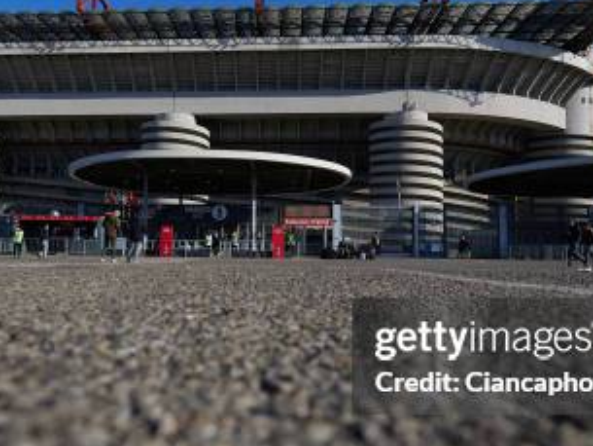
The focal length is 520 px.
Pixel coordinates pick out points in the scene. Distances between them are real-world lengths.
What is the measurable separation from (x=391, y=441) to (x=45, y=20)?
4284 cm

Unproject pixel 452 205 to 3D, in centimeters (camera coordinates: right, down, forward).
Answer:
(1277, -143, 4547)

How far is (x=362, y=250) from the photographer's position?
2897cm

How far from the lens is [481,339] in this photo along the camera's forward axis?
8.95ft

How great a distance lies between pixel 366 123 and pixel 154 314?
40698 mm

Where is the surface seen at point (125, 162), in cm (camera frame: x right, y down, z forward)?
(-949, -331, 2812)

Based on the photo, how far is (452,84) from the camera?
4087 centimetres

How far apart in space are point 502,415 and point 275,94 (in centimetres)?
3981

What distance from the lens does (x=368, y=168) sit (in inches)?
1752

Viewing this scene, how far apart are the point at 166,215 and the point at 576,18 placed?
31.6 m

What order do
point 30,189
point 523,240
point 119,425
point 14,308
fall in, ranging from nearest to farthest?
point 119,425
point 14,308
point 523,240
point 30,189

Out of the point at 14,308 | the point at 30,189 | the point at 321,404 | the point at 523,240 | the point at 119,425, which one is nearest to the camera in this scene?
the point at 119,425

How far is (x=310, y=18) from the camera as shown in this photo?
123 feet

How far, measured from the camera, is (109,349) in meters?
2.19

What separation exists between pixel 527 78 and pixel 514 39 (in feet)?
11.5

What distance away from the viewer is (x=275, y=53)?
38114 mm

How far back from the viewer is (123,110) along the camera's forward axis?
131 feet

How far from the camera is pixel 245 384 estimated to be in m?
1.74

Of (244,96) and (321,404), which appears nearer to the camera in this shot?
(321,404)

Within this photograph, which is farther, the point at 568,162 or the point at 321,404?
the point at 568,162

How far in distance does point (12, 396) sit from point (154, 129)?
39681 millimetres

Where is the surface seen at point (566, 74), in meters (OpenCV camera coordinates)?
(21.03, -11.61, 43.95)

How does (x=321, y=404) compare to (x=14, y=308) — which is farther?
(x=14, y=308)
